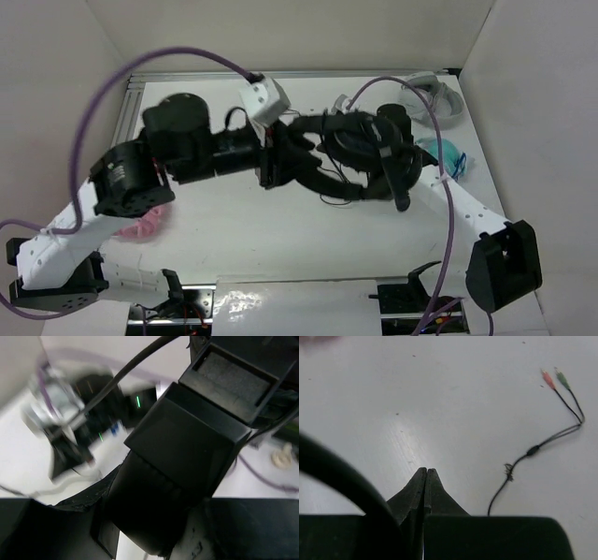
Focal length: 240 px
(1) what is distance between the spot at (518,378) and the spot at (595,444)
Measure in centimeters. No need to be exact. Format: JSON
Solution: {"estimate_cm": 17}
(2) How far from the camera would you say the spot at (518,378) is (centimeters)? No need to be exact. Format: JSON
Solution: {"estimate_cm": 44}
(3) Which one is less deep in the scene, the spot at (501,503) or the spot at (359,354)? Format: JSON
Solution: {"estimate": "spot at (501,503)"}
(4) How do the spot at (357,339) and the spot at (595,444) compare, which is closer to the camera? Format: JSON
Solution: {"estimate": "spot at (595,444)"}
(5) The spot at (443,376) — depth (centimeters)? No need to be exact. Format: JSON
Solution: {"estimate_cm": 44}
